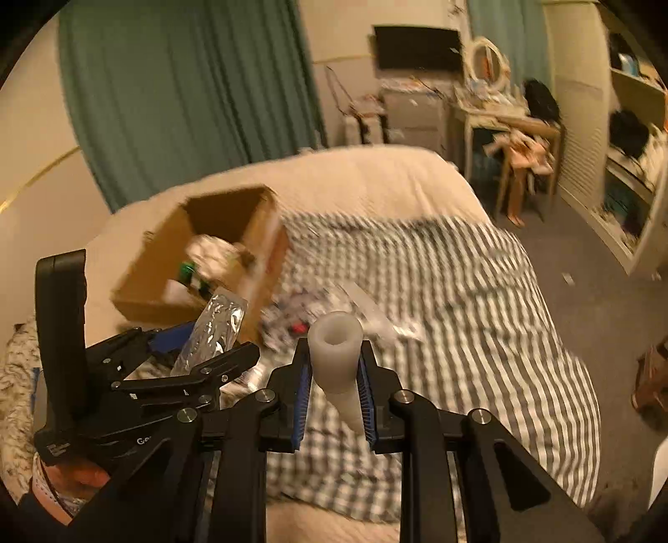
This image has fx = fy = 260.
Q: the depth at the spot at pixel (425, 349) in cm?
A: 31.5 centimetres
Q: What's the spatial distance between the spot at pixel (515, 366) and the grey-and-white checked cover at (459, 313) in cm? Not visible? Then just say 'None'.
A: 11.7 centimetres
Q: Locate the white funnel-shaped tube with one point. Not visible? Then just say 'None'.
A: (338, 355)
